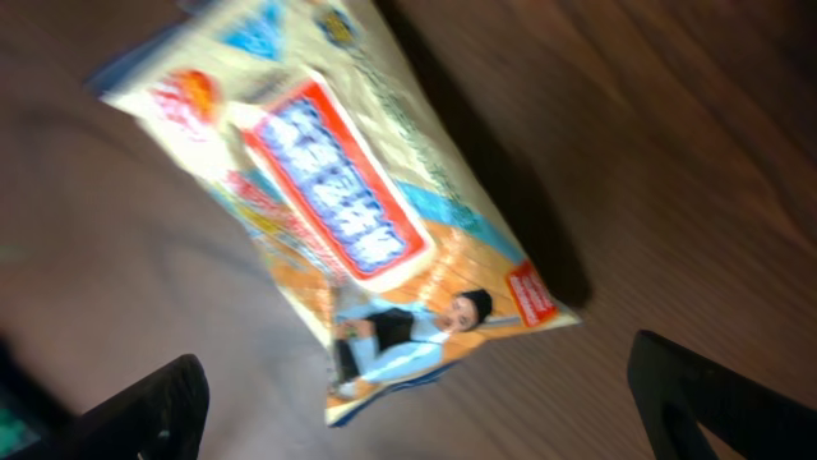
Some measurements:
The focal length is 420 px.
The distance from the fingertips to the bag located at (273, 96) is 131 millimetres.
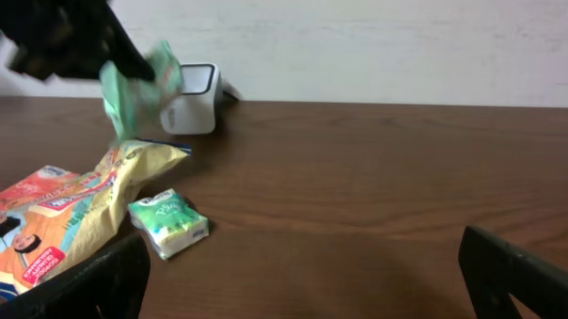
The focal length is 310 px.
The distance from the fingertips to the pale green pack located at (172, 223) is 233 millimetres.
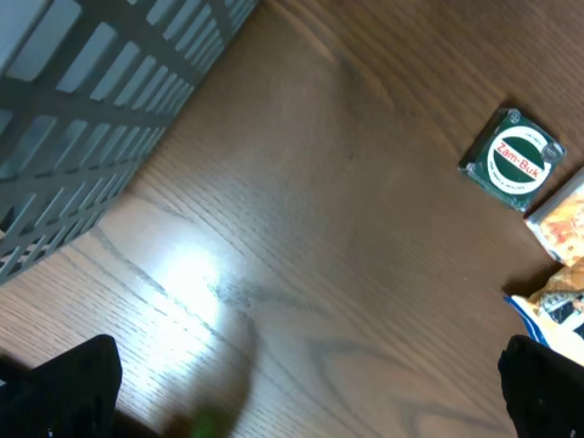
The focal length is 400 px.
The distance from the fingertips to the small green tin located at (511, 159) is 298 millimetres.
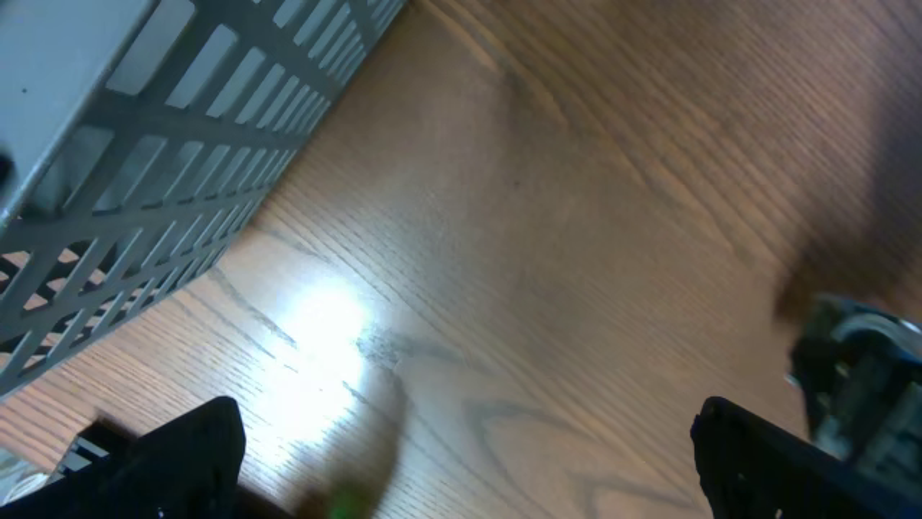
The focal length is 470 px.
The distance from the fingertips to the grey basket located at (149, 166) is 125 millimetres.
